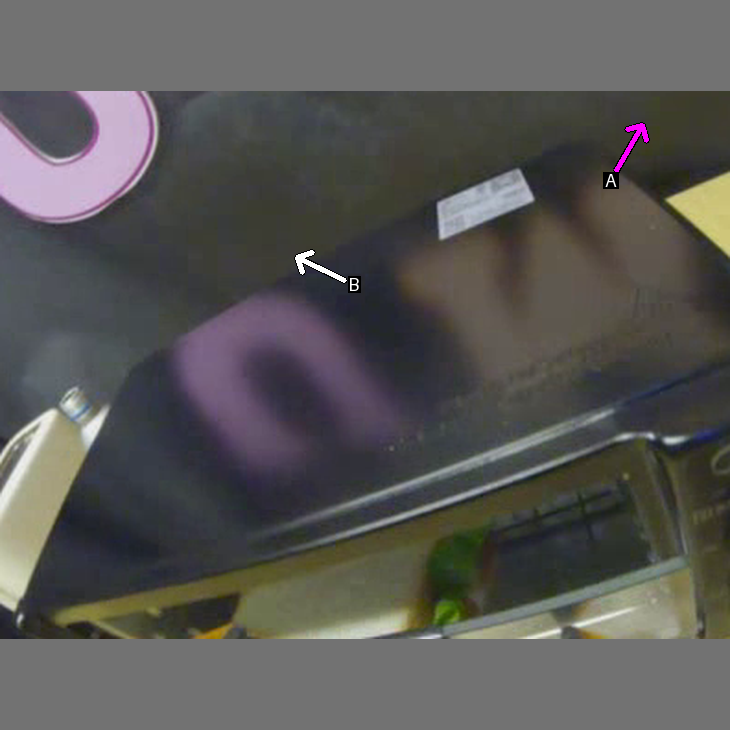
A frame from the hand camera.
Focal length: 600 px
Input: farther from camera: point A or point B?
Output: Point B.
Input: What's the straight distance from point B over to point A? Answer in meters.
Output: 0.408 m.
